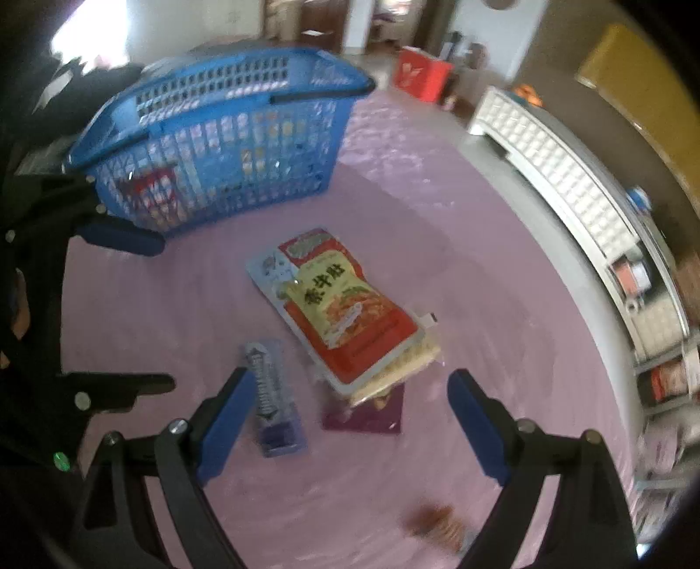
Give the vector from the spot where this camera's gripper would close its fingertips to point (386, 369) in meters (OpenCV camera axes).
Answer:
(0.021, 0.009, 0.035)

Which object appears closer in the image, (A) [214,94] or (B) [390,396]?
(B) [390,396]

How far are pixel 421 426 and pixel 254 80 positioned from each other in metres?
0.39

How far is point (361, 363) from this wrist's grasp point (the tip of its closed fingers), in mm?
33

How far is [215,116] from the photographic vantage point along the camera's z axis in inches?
4.87

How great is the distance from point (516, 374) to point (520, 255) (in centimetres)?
14.4

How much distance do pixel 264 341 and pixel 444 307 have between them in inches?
5.80

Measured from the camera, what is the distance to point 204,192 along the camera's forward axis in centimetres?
18.7

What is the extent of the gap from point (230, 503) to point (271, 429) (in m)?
0.07

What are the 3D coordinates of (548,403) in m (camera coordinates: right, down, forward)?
(0.189, 0.102, 0.189)

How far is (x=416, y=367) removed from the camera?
17.6 cm

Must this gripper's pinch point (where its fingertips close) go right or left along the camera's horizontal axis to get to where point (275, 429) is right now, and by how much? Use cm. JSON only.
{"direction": "left", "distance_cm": 4.7}

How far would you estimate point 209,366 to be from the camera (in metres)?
0.17

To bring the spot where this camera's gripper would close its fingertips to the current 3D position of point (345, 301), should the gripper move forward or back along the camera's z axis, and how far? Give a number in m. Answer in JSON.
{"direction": "forward", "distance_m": 0.054}

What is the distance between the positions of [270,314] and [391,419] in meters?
0.12

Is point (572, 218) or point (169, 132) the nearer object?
point (169, 132)

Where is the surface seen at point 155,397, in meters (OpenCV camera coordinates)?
(-0.146, 0.075, 0.150)

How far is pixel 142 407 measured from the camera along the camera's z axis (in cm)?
14.4

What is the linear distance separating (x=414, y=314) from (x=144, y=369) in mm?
223

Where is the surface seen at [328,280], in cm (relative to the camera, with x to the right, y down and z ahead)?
(-1.6, -1.2, 19.1)

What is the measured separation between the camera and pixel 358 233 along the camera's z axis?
0.24m

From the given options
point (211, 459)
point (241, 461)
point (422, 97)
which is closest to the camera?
point (211, 459)

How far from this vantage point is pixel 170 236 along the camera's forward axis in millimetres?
210

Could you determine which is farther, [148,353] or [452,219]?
[452,219]

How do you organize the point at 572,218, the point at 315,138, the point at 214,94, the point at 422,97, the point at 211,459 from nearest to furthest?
the point at 211,459
the point at 315,138
the point at 214,94
the point at 572,218
the point at 422,97

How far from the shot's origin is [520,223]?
0.29 meters

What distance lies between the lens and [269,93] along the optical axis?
129 millimetres
